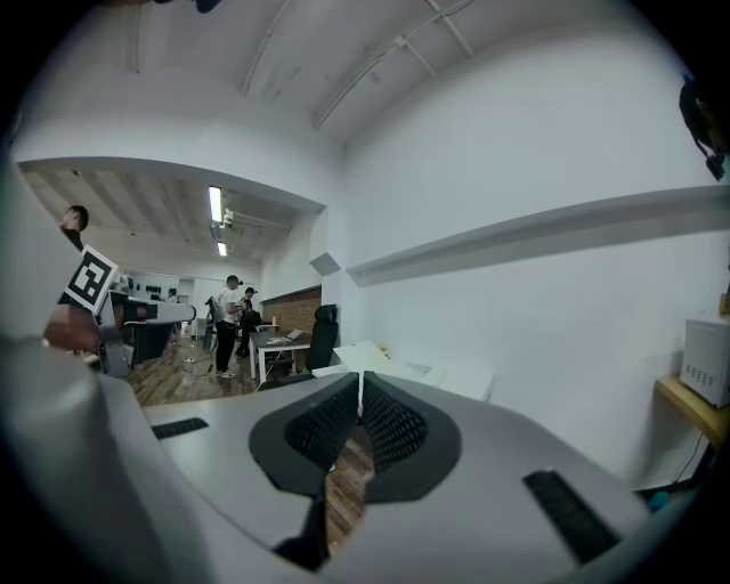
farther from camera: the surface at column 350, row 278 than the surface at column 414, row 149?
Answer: yes
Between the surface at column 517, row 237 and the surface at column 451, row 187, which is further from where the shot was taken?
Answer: the surface at column 451, row 187
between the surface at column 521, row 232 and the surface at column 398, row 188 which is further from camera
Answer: the surface at column 398, row 188
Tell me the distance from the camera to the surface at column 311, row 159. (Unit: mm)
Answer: approximately 1518 mm
